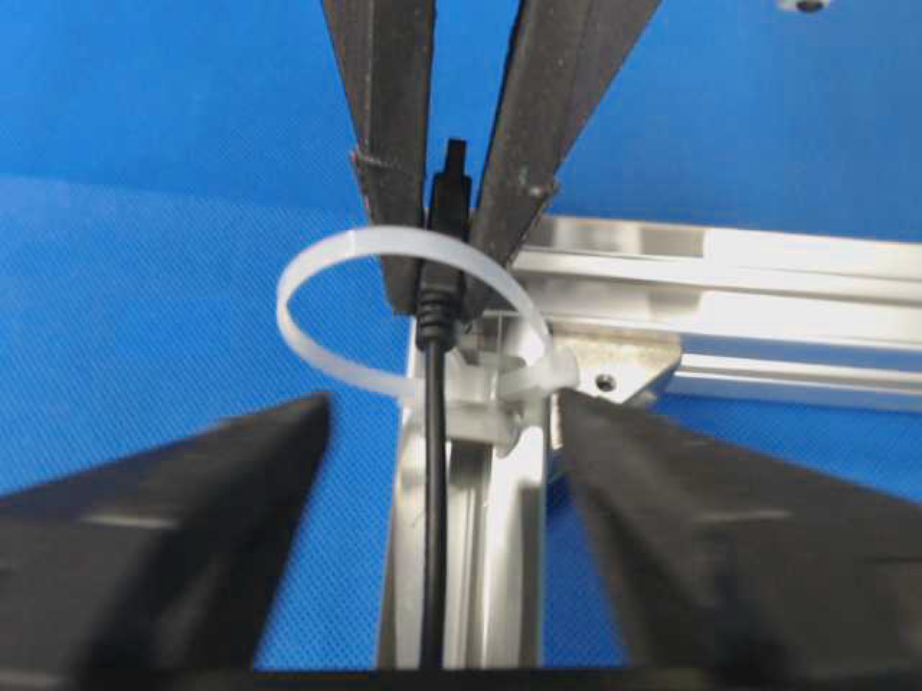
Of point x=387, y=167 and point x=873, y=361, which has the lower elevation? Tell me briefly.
Point x=873, y=361 is lower.

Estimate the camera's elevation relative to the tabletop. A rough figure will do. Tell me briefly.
It's 191 millimetres up.

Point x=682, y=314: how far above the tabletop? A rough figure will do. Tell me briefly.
Its height is 28 millimetres.

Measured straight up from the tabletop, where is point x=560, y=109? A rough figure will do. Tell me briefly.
It's 96 millimetres up.

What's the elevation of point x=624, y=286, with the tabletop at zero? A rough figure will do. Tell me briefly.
Its height is 28 millimetres.

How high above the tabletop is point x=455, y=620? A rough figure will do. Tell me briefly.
It's 25 millimetres up.

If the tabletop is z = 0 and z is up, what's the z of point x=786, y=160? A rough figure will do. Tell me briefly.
It's 0 millimetres up.

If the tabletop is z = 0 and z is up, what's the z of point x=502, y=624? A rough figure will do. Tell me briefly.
Its height is 29 millimetres.

